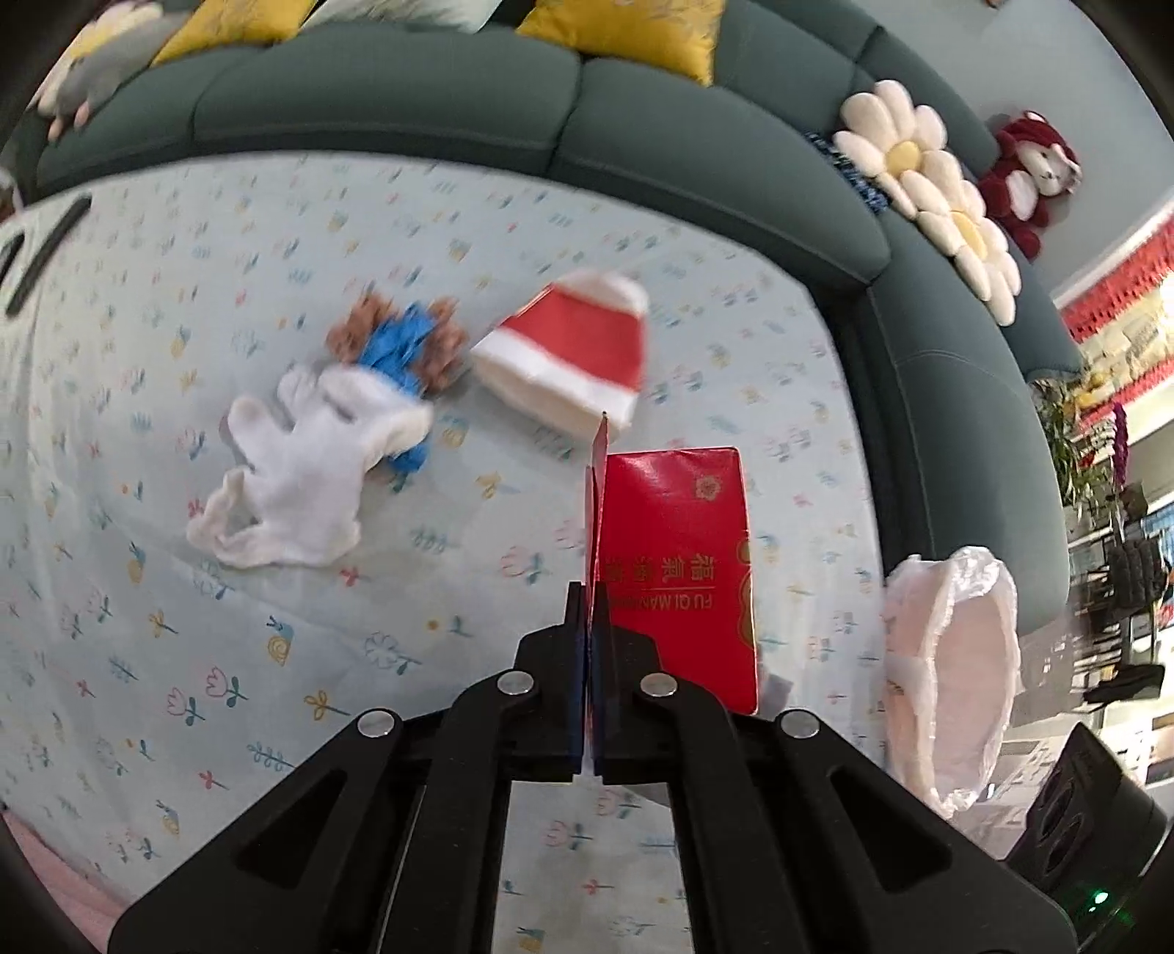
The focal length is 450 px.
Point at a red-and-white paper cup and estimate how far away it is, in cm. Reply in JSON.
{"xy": [573, 353], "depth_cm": 22.9}
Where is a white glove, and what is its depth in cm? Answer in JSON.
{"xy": [309, 470], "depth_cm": 15.9}
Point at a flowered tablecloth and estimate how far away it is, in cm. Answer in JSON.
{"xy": [221, 661], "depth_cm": 14.4}
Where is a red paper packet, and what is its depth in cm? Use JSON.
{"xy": [679, 573], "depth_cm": 13.7}
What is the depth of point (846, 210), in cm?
68.2
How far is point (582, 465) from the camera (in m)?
0.24
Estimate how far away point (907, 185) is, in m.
0.83
